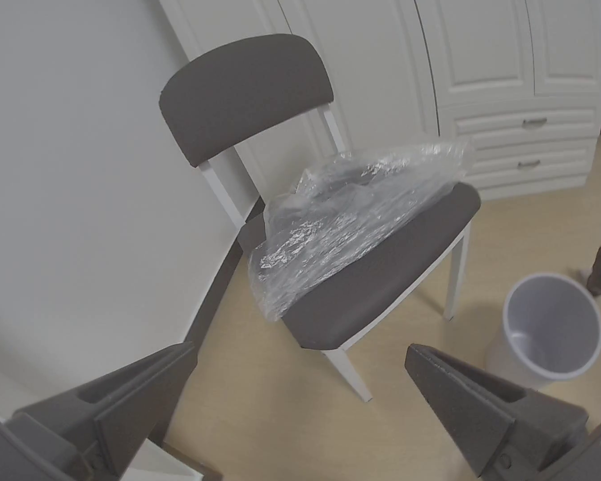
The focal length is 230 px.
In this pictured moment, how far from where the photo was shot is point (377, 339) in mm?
647

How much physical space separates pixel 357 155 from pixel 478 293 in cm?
59.2

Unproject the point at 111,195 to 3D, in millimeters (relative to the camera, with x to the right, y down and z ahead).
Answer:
(-613, -143, 615)

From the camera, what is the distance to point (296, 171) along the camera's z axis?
95.2 cm

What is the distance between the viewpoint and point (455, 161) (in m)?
0.318

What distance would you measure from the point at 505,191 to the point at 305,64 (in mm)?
969

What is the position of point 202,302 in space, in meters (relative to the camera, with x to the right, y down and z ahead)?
(-0.413, 0.262, 0.919)

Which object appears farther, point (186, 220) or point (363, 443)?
point (186, 220)

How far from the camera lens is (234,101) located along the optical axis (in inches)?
16.61

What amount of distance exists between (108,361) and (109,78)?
95.9 centimetres

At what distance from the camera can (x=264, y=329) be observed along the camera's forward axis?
827 millimetres

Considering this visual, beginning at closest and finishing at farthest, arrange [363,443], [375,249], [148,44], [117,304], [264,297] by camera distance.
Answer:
[264,297], [375,249], [363,443], [117,304], [148,44]

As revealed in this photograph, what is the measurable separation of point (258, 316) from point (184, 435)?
518mm

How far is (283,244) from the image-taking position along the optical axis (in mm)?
311

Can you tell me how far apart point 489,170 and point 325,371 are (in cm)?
96.6

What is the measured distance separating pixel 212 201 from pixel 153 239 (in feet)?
1.256

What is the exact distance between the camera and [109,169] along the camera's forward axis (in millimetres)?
609

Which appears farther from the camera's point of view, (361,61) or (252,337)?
(252,337)

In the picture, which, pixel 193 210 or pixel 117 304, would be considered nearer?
pixel 117 304

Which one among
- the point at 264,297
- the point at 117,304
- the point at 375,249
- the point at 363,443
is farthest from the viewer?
the point at 117,304

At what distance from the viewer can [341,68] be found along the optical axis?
0.640m

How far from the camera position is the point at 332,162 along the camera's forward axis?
1.388 feet

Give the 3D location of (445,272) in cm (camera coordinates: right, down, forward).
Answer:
(49.5, 11.2, 71.4)
